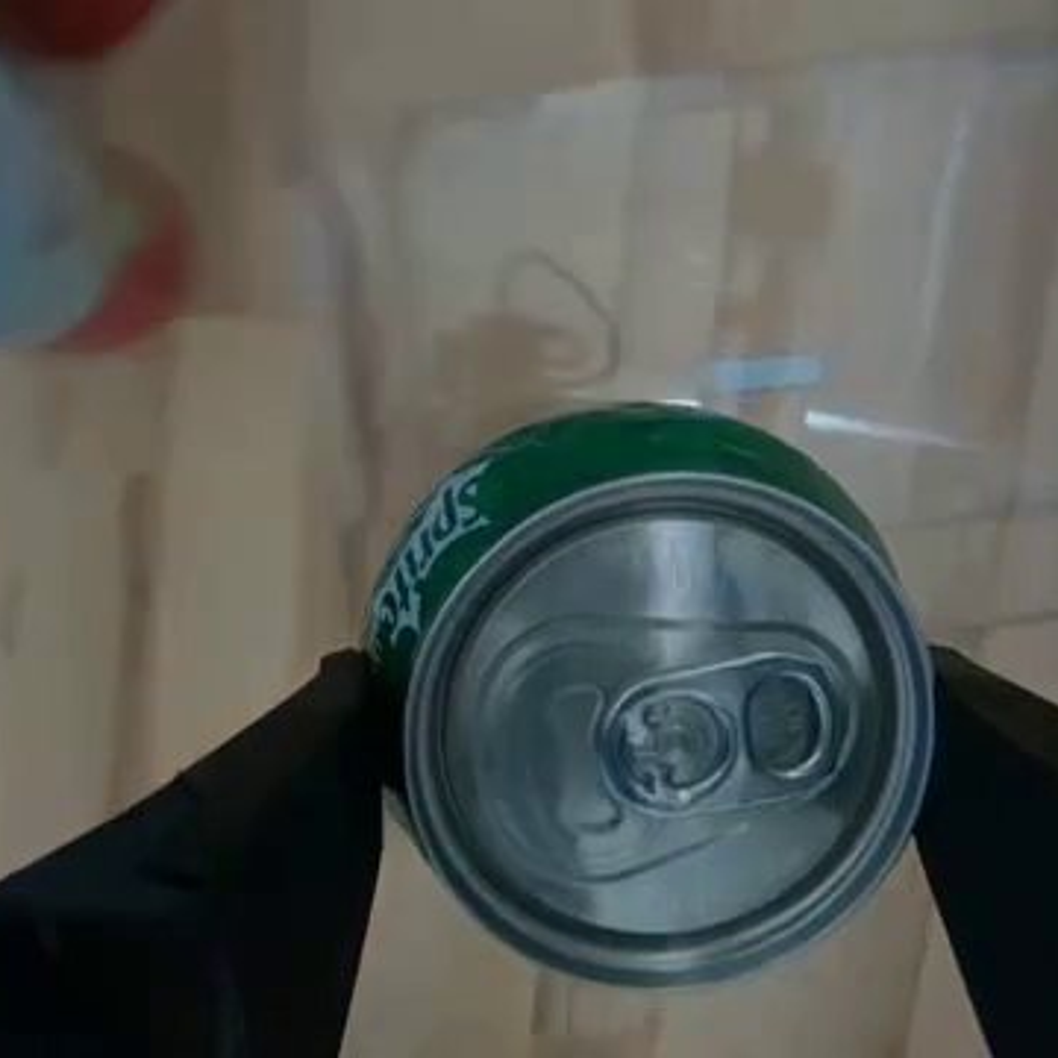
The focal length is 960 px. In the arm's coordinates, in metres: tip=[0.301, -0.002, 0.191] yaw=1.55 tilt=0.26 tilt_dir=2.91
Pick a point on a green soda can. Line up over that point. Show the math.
Green soda can: pixel (665, 739)
Where the gripper would land: (620, 703)
Error right in the image ~ 0.003 m
Error up in the image ~ 0.000 m
Image right, in the arm's axes = (cos(yaw), sin(yaw)) = (cos(1.55), sin(1.55)) = (0.021, 1.000)
Image up, in the arm's axes = (-sin(yaw), cos(yaw)) = (-1.000, 0.021)
Move = error right * image right + error up * image up = 0.003 * (0.021, 1.000) + 0.000 * (-1.000, 0.021) = (0.000, 0.003) m
Goal = tip + move = (0.301, -0.002) + (0.000, 0.003) = (0.301, 0.001) m
Length of the move = sqrt(0.000**2 + 0.003**2) = 0.003 m
Already lined up (within 0.02 m)? 0.003 < 0.02, so yes
